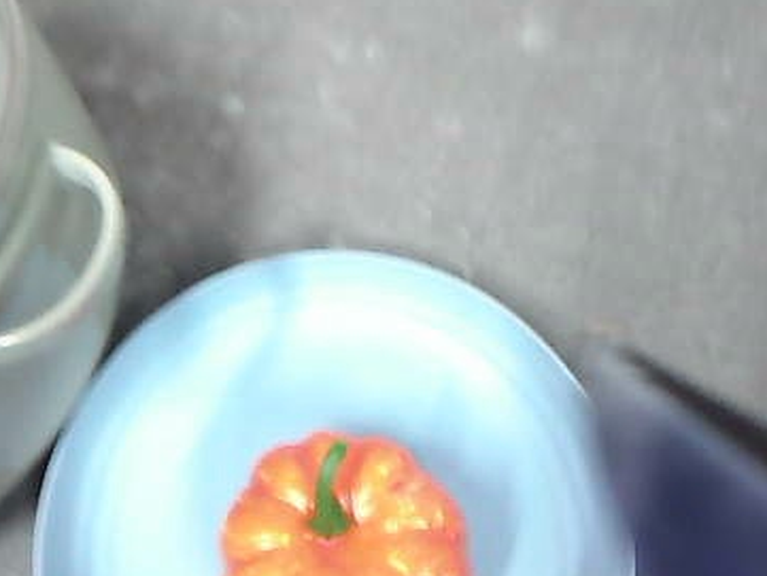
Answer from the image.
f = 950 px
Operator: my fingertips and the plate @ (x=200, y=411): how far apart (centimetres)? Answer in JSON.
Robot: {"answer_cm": 24.6}
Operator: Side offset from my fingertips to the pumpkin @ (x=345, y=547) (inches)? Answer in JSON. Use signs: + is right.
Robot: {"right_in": 0.8}
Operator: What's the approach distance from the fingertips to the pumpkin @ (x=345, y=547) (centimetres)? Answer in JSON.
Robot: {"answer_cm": 11.1}
